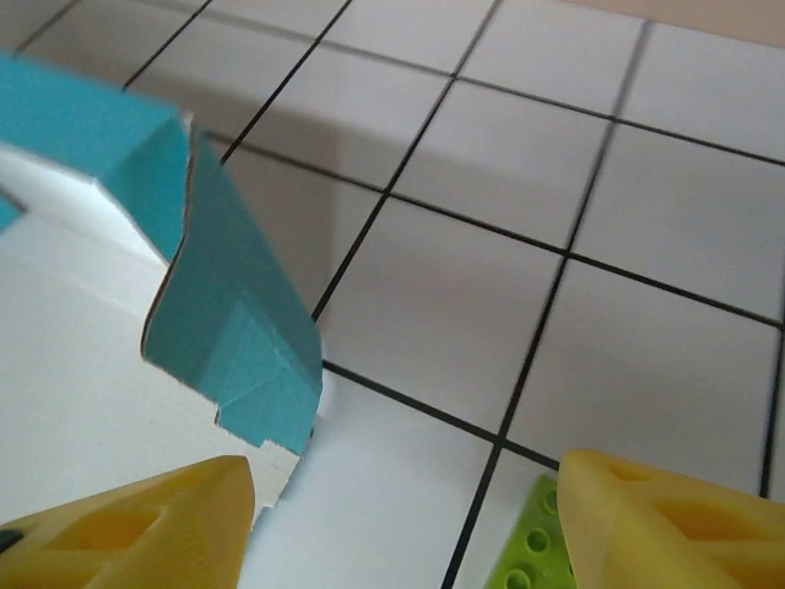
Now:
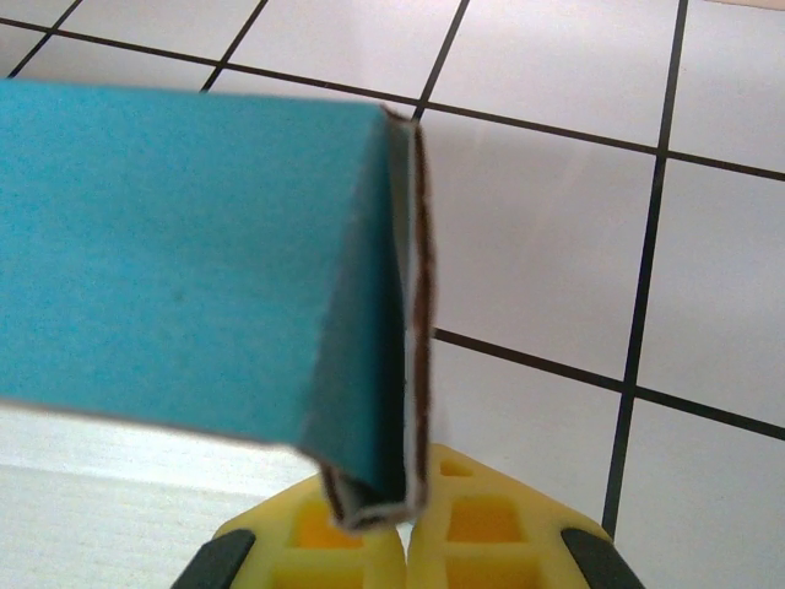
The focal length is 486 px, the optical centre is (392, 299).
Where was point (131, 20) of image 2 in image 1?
out of view
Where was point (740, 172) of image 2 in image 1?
[497, 90]
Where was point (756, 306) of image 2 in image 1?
[476, 158]
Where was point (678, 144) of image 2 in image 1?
[466, 73]
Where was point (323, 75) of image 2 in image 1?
[260, 21]
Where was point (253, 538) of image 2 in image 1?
on the gripper
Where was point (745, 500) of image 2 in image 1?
[430, 246]
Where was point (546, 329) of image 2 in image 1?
[350, 162]
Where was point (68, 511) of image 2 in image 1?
[65, 229]
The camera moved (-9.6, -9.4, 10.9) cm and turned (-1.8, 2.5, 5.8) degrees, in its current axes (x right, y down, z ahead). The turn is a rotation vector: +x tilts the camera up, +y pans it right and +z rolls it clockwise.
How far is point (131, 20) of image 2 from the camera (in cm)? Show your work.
In image 1: out of view, so can't triangulate
Depth ≈ 24.8 cm
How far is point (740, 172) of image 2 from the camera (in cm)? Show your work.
In image 1: (497, 90)
Lens distortion: small
Without the rotation = (497, 90) rotated by (1.8, -2.5, -5.8) degrees = (454, 65)
Parallax in x = 454 - 740 = -286 px
Pixels from centre = 454 - 392 = 62 px
Depth = (focal length · move right - pixels from centre · move ahead) / parallax = (486 · (-9.6) - 62 · 10.9) / (-286) = (-4665.6 - 675.8) / (-286) = -5341.4 / (-286) = 18.7 cm
